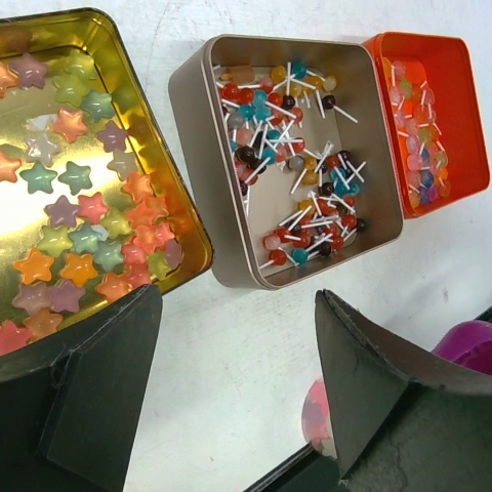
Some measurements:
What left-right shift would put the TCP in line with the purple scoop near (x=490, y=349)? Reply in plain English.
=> With respect to the gripper tips, the lateral displacement of the purple scoop near (x=490, y=349) is 7.8 in right.
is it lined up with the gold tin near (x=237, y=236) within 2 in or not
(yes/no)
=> no
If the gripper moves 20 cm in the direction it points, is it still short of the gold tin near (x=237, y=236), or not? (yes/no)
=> no
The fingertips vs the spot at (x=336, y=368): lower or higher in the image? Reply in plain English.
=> The fingertips are higher in the image.
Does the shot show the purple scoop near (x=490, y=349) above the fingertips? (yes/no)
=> No.
